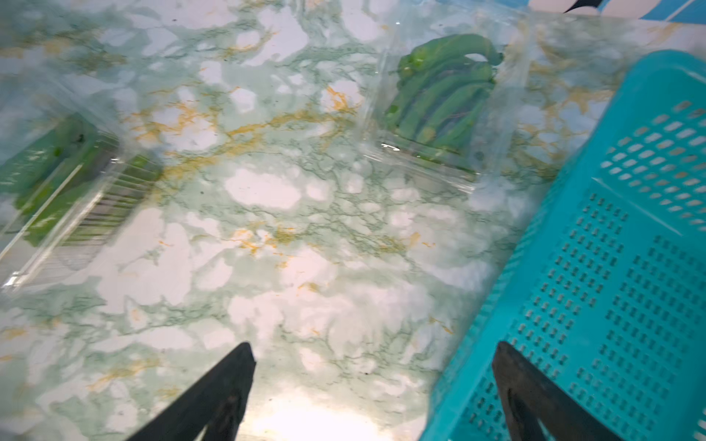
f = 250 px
- farther of point (x=456, y=333) and point (x=513, y=304): point (x=456, y=333)
- depth at point (x=282, y=231): 10 inches
- point (x=283, y=383) distance to camera: 9 inches
- point (x=242, y=268) z distance from camera: 10 inches
- point (x=85, y=229) camera distance: 9 inches
- dist point (x=495, y=165) to point (x=85, y=229): 17 inches
- camera depth of point (x=495, y=165): 11 inches
- point (x=513, y=304) to point (x=242, y=268) dist: 9 inches
